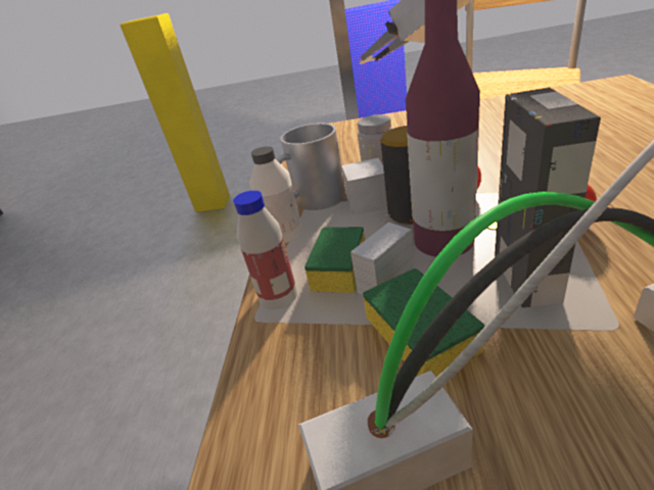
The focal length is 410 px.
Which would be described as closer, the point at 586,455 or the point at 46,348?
the point at 586,455

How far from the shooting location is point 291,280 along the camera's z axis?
478 millimetres

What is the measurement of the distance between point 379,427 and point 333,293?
0.221 metres

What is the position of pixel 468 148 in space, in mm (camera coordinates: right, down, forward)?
(148, -101, 432)

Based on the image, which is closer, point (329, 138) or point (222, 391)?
point (222, 391)

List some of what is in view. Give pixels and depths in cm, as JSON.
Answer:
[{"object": "box", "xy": [543, 162], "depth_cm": 32.9}, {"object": "bottle", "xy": [276, 192], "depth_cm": 55.2}, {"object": "sponge", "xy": [333, 259], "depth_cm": 47.6}]

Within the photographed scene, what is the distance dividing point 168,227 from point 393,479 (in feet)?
6.582

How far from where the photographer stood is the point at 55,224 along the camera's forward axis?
2.346 m

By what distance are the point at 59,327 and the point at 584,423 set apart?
68.27 inches

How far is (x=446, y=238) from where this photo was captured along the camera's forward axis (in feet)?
1.607

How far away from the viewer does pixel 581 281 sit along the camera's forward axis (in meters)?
0.435

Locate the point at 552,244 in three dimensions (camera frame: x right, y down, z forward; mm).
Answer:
(204, 0, 373)

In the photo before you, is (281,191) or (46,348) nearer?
(281,191)

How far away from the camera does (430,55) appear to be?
0.399 metres

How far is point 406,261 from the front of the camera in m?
0.475

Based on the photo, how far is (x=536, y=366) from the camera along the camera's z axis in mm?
361

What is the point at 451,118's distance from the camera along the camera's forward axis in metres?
0.409

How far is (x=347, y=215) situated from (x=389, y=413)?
0.393 metres
